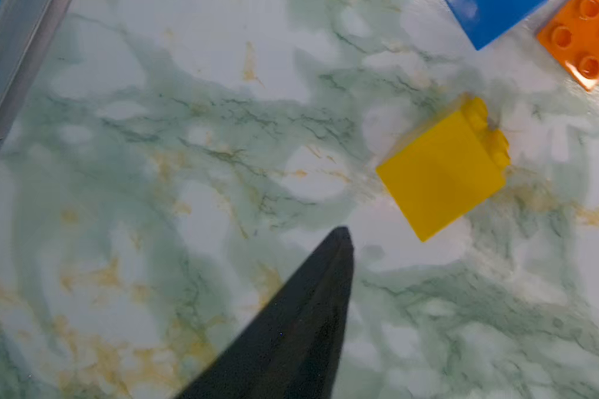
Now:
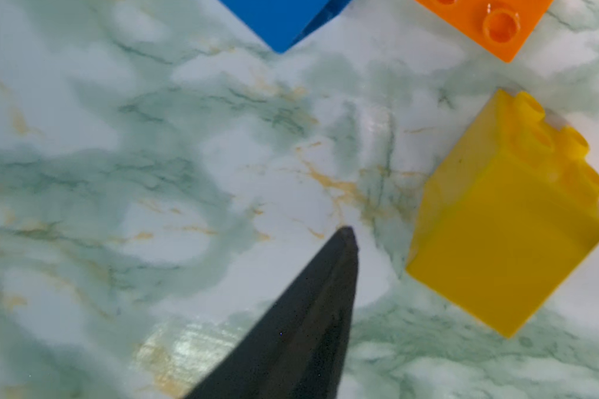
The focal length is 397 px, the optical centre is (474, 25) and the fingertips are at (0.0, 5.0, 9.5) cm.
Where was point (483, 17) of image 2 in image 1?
[580, 60]
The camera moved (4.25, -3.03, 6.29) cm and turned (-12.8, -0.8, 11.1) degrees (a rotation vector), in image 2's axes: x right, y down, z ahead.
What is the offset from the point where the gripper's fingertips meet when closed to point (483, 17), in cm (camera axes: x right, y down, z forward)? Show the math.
Same point in image 1: (580, 60)
Lens distortion: small
Without the rotation = (580, 60) rotated by (12.8, 0.8, -11.1) degrees = (583, -51)
Parallax in x = 583 - 483 = 100 px
Pixels from centre = 583 - 474 = 109 px
Depth = (focal length * move right - pixels from centre * move ahead) / parallax = (397 * 4.25 - 109 * 6.29) / 100 = (1687.25 - 685.61) / 100 = 1001.64 / 100 = 10.0 cm
Right of the camera = (x - centre x) * depth / focal length = (483 - 474) * 10.0 / 397 = 0.2 cm
Down from the camera = (y - centre y) * depth / focal length = (17 - 25) * 10.0 / 397 = -0.2 cm
Offset = (right, down, depth) - fingertips = (0.2, -0.2, 10.0) - (0.0, 5.0, 9.5) = (0.2, -5.2, 0.5) cm
Would the fingertips close on that exact spot? no
